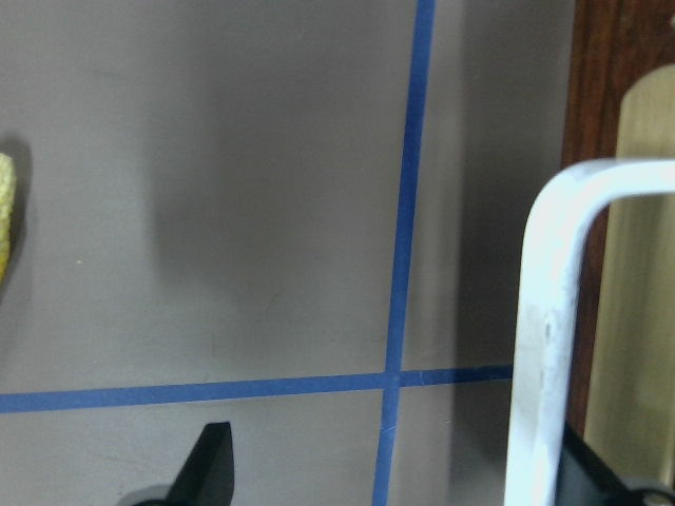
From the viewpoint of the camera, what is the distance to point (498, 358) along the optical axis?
30.6 centimetres

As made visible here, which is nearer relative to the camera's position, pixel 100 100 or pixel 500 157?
pixel 100 100

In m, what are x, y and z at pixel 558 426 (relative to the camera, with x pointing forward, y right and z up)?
(0.133, 0.059, -0.047)

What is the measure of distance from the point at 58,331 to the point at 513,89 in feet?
0.869

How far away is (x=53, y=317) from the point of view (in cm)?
23.3

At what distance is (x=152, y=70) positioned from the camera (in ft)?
0.720

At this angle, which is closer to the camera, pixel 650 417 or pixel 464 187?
pixel 650 417

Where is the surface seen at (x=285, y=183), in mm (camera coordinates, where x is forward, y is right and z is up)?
(247, -28, 36)

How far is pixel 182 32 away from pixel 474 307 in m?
0.213

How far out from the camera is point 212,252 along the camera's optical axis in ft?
0.804

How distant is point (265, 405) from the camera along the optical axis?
27.2 centimetres

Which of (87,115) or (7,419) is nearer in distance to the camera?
(87,115)

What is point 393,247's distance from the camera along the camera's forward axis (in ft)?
0.886

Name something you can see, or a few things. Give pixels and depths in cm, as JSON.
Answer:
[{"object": "white handle", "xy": [548, 317], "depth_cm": 13.6}]

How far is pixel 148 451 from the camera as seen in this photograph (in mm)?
260

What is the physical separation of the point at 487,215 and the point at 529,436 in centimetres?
16.4

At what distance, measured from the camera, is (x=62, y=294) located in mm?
231

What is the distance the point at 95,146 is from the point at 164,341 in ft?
0.326
